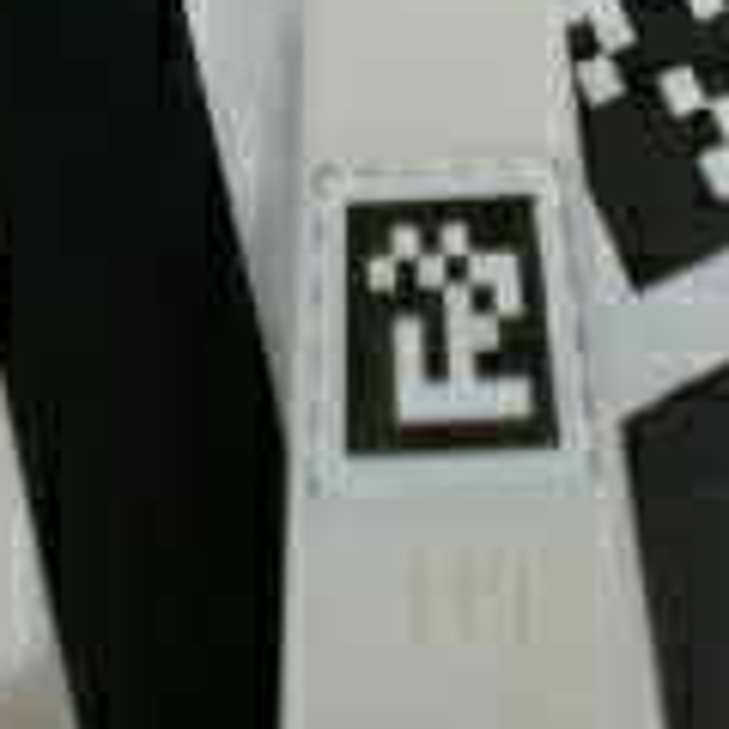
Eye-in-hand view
A string stretched from the spot at pixel 495,246 to the spot at pixel 385,701 would measure 0.03 meters.
By my estimate, the spot at pixel 39,318 is 0.14 meters from the camera.
Between the spot at pixel 495,246 and the spot at pixel 701,379, the one that lies farther from the camera is the spot at pixel 701,379.
The straight-line distance between the spot at pixel 21,160 and the spot at pixel 258,725 is 0.07 meters.
Measured from the camera, the spot at pixel 258,725 is 0.11 meters away.
From the camera's viewpoint, the closer of the spot at pixel 385,701 and the spot at pixel 282,258 is the spot at pixel 385,701.
